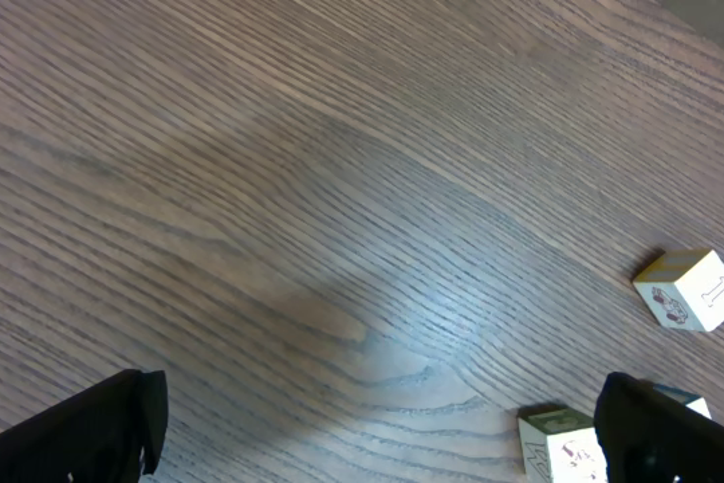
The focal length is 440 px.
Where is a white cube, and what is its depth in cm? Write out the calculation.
Location: (692, 294)
Edge pixels: (665, 255), (715, 328)
Span in the image = √((715 - 665)² + (328 - 255)²) = 88 px
Actual span ≈ 4.4 cm
Distance from the camera = focal length × actual span / span in the image = 440 × 4.4 / 88 = 22.0 cm
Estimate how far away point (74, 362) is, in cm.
20.0
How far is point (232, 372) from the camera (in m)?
0.21
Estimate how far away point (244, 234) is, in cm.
21.7
